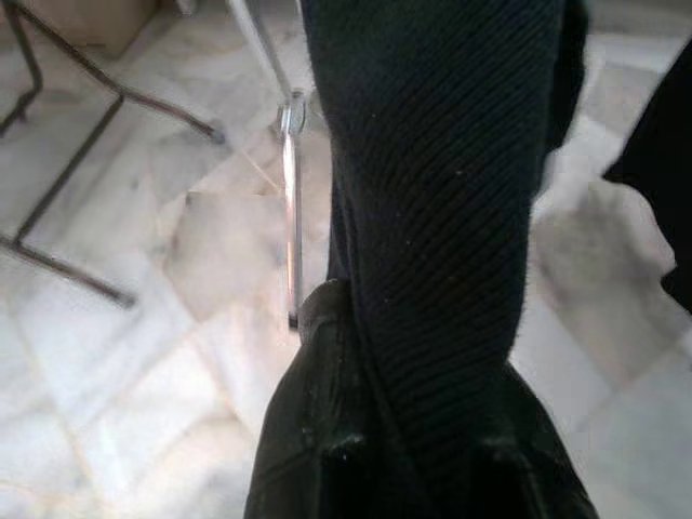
> The point at (581,181): less than 0.4 meters from camera?
no
> Guess how far the point at (189,248) is from the lens. (in metres) Number only.
0.925
> Is the point at (180,189) nearer to the point the photo was taken from than the point at (127,296)?
no
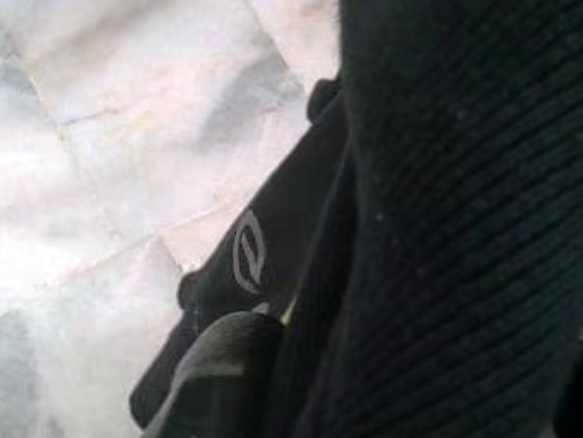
> The point at (2,192): less than 1.1 meters from camera?
yes
> Guess how far the point at (80,372) is from the lens. (in metres) Number only.
0.750
> Is the point at (98,282) nearer to the point the photo was taken from than the point at (209,4)?
yes
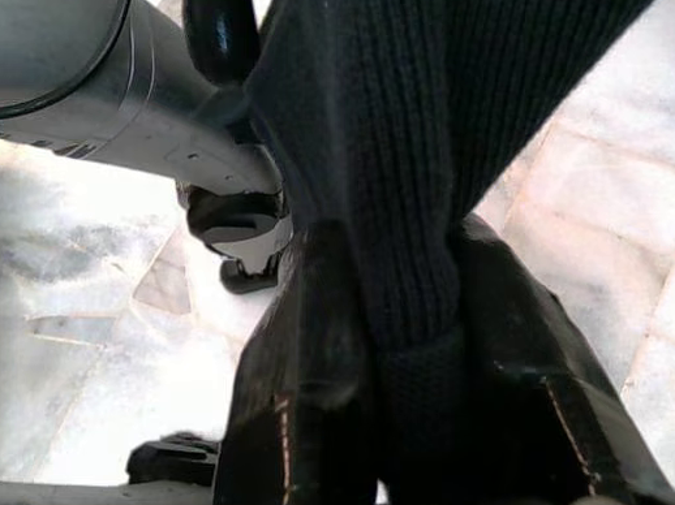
> The point at (602,326): less than 0.5 meters from camera?
no
> Guess how far the point at (662,389) is from the lens. (in metres) Number only.
0.715
> Is the point at (564,133) nearer to the point the photo was taken from than the point at (544,86)?
no
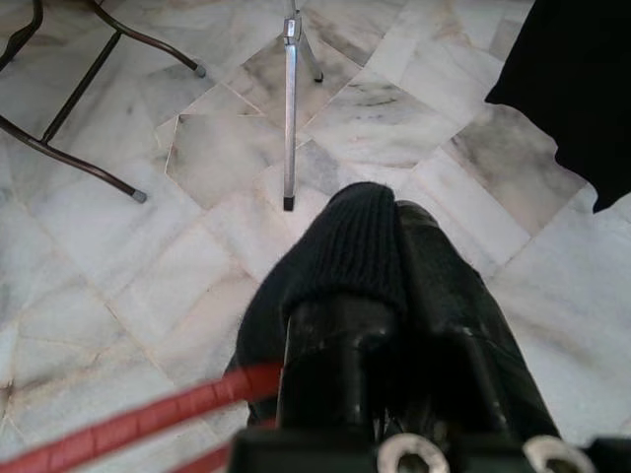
> The point at (70,147): less than 2 meters from camera?
yes
> Guess how far the point at (470,149) is from the lens. (in metres) Number only.
1.011
> Is the point at (358,38) nearer to the point the photo was taken from than the point at (93,416)?
no
